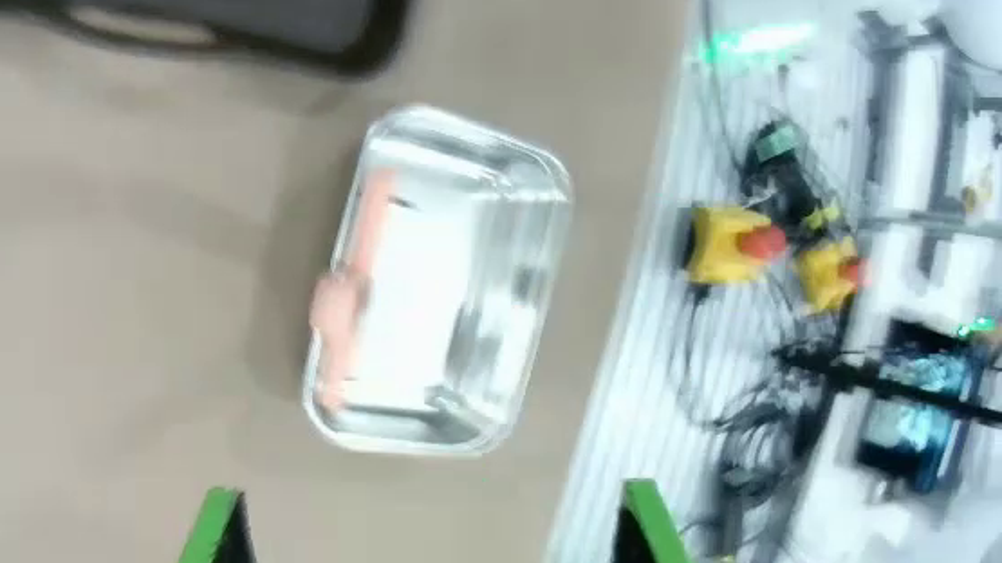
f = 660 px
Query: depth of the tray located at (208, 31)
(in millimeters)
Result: The depth is 328 millimeters.
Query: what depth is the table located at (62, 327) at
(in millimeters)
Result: About 330 millimeters.
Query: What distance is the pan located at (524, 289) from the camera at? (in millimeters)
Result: It's roughly 393 millimeters from the lens.
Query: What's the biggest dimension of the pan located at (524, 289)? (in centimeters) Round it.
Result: Probably 19 centimeters.
